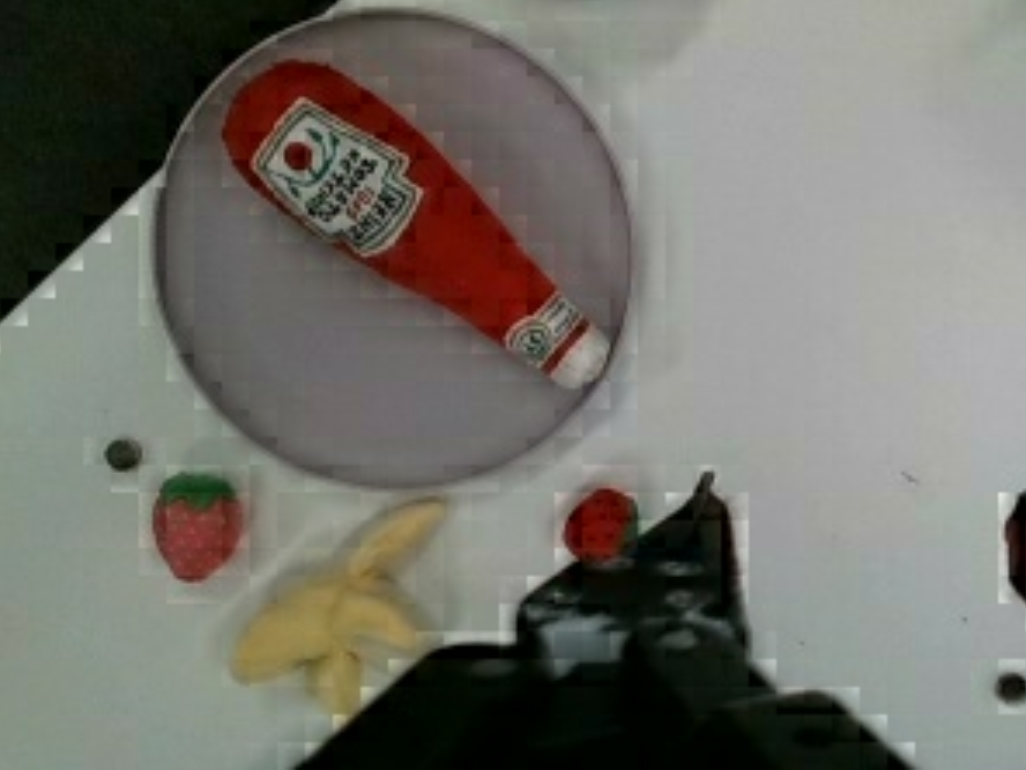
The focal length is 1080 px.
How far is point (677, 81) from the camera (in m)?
0.588
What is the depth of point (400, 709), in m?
0.096
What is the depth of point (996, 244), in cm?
59.0
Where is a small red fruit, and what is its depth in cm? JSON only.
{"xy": [601, 522], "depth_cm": 57.7}
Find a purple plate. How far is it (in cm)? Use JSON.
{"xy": [247, 369], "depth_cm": 57.3}
